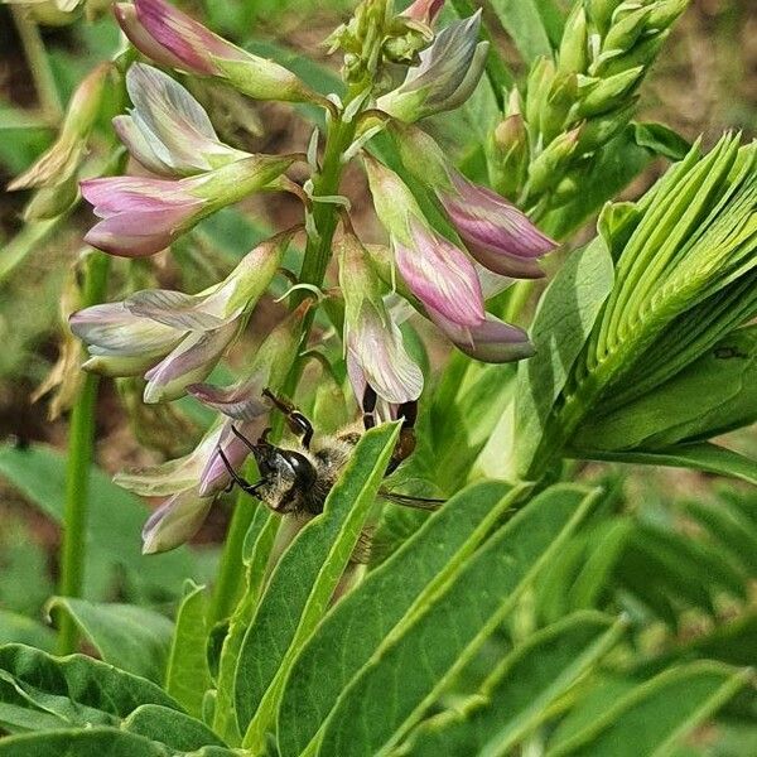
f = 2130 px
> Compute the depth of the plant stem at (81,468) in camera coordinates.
Approximately 18.0 cm
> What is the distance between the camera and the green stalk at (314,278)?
Approximately 14.4 cm
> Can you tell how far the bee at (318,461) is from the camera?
Approximately 14.9 cm
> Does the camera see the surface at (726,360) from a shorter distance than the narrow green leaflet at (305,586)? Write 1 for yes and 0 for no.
0
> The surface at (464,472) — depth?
Approximately 16.5 cm
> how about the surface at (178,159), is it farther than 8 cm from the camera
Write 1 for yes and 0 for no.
1
